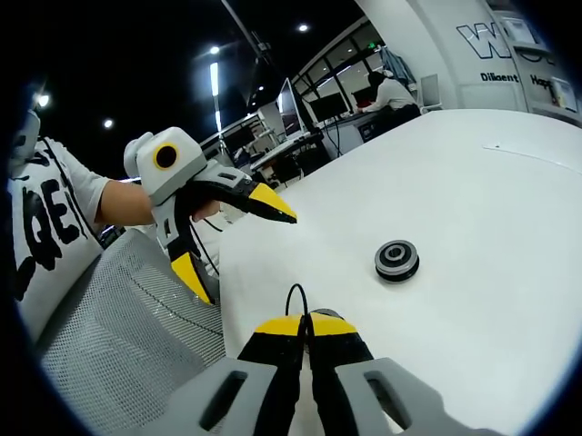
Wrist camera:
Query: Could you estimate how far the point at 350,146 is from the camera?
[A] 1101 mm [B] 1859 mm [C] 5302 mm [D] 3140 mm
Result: [B]
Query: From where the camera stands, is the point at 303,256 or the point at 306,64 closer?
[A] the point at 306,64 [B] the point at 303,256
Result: [B]
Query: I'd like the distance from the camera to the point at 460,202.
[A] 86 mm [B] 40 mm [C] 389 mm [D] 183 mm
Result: [D]
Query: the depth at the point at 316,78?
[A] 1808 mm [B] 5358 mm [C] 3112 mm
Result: [C]
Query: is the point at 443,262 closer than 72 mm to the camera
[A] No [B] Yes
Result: [A]
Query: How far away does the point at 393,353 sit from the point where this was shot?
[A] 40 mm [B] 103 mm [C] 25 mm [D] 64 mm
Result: [B]
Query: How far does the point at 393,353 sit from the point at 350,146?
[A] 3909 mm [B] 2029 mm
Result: [B]
